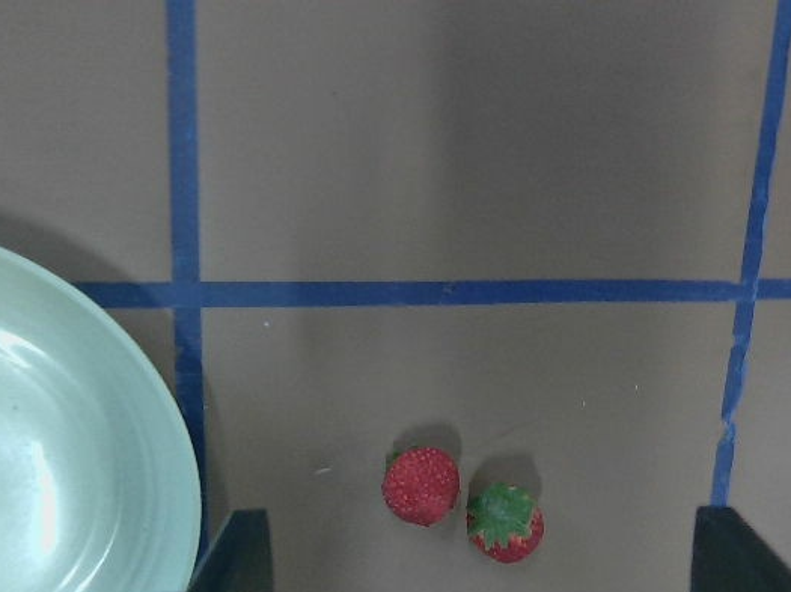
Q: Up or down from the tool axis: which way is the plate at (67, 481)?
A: Down.
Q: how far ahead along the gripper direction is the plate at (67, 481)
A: Approx. 3.7 inches.
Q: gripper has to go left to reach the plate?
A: Yes.
